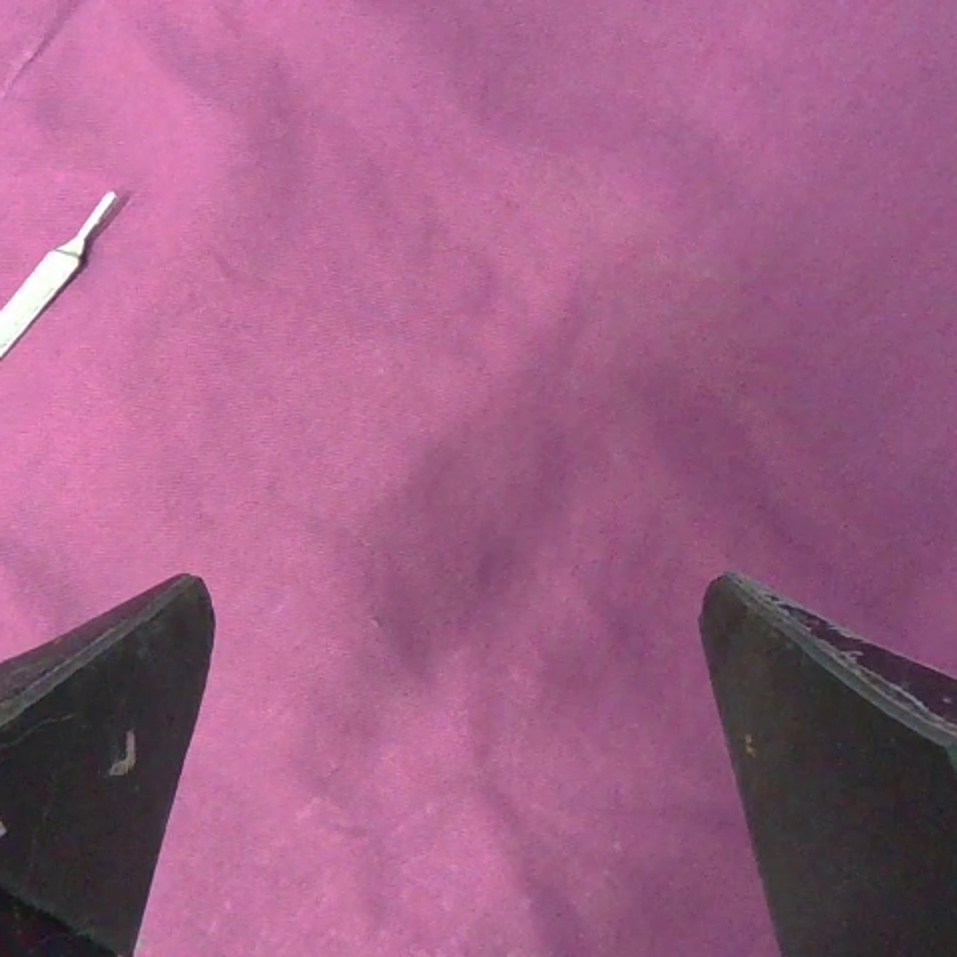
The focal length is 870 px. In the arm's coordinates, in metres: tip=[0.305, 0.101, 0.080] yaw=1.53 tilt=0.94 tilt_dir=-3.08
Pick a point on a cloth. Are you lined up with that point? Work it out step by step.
Cloth: pixel (596, 298)
Going straight down, the gripper lands at: (503, 574)
Offset right in the image: about 0.025 m
Offset up in the image: about 0.071 m
Image right, in the arm's axes = (cos(yaw), sin(yaw)) = (cos(1.53), sin(1.53)) = (0.041, 0.999)
Image up, in the arm's axes = (-sin(yaw), cos(yaw)) = (-0.999, 0.041)
Move = offset right * image right + offset up * image up = 0.025 * (0.041, 0.999) + 0.071 * (-0.999, 0.041) = (-0.070, 0.028) m
Goal = tip + move = (0.305, 0.101) + (-0.070, 0.028) = (0.235, 0.129) m
Distance to move = sqrt((-0.070)^2 + 0.028^2) = 0.075 m
Lined up (within 0.02 m)? 0.075 >= 0.02, so no
